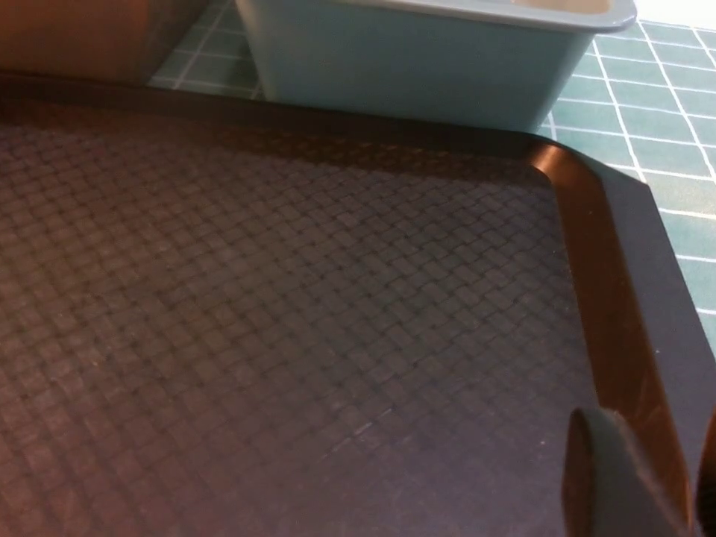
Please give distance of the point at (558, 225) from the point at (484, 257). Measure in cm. around 5.3 cm
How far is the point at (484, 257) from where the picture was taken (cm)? around 33.2 cm
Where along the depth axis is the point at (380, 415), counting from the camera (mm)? around 258 mm
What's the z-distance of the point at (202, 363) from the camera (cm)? around 27.3 cm
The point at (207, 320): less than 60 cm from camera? yes
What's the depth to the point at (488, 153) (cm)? around 40.0 cm
